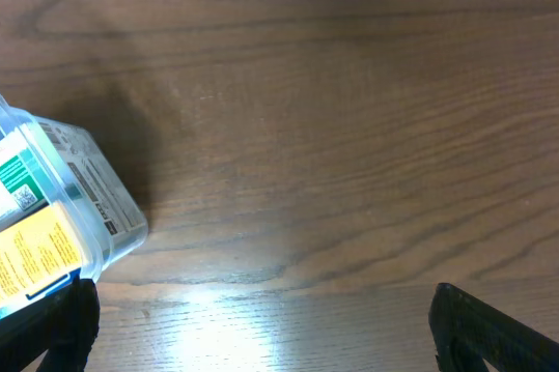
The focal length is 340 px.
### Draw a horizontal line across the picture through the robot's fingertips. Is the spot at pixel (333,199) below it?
No.

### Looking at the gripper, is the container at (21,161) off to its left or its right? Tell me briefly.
Left.

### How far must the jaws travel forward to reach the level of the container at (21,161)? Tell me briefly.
110 millimetres ahead.

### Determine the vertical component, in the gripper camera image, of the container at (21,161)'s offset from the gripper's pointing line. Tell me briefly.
Target offset 3 millimetres up.

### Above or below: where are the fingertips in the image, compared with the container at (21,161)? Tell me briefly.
In the image, the fingertips are below the container at (21,161).

